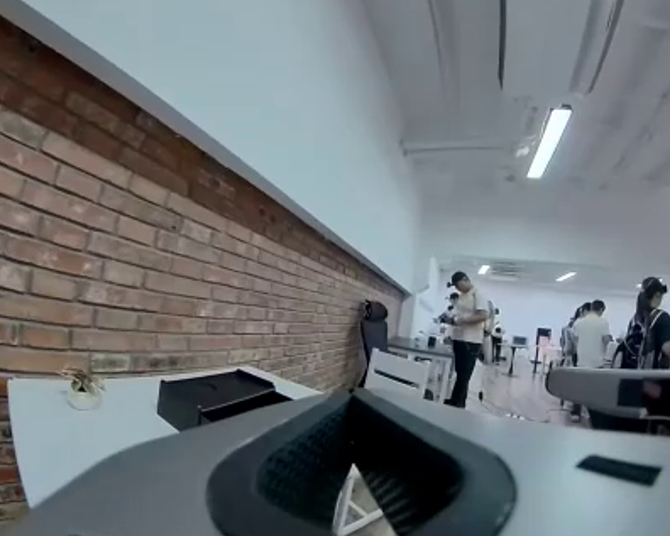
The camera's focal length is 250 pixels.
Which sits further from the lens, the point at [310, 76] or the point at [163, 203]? the point at [310, 76]
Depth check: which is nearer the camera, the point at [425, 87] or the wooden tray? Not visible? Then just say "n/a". n/a
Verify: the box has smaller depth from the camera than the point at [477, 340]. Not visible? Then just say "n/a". yes
